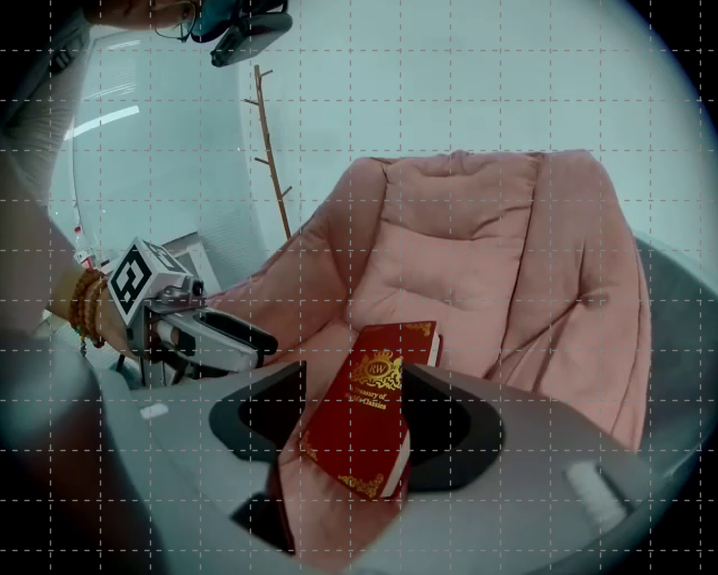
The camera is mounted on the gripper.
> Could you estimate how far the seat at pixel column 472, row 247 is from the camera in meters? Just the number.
0.304
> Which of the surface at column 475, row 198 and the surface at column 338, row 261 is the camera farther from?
surface at column 338, row 261
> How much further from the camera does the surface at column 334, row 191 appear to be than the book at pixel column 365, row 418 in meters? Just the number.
0.236
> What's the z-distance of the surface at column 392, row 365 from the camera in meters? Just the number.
0.252
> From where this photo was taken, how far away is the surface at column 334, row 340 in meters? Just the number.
0.380
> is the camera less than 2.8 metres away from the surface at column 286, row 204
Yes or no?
yes
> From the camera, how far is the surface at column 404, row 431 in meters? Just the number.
0.159
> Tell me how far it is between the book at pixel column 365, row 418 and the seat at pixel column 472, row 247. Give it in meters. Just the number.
0.360
